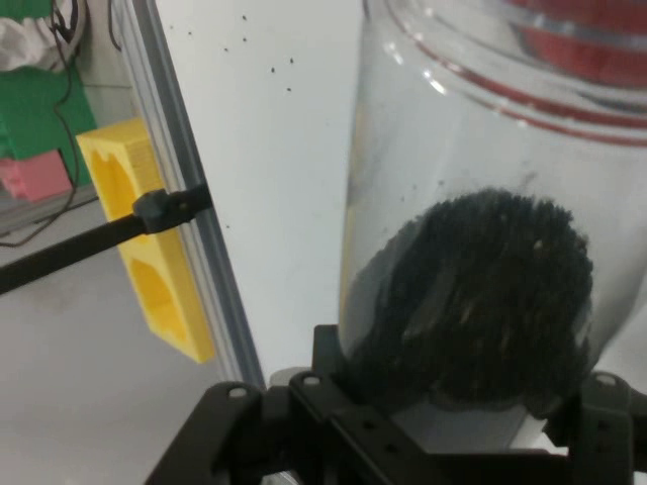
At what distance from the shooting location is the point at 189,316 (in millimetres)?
771

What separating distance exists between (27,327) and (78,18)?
1.093 meters

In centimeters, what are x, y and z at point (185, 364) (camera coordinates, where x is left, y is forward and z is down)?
(26.4, 116.9, 23.3)

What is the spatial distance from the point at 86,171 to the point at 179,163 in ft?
5.614

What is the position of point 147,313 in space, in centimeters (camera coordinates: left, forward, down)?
(25.3, 87.8, 10.3)

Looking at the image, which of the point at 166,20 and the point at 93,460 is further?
the point at 93,460

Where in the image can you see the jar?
[485, 231]

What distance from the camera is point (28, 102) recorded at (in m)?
2.013

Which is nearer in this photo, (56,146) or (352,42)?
(352,42)

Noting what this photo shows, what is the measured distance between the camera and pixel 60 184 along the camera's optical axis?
84.62 inches

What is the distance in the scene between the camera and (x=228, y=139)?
475 mm

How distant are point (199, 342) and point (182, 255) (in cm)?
12.0

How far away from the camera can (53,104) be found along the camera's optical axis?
208.0 cm

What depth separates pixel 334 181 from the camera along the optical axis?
0.396m

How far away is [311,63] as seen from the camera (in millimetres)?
364

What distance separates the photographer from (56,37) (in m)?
2.001

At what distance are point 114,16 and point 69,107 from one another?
165.6cm

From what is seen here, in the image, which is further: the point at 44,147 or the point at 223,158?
the point at 44,147
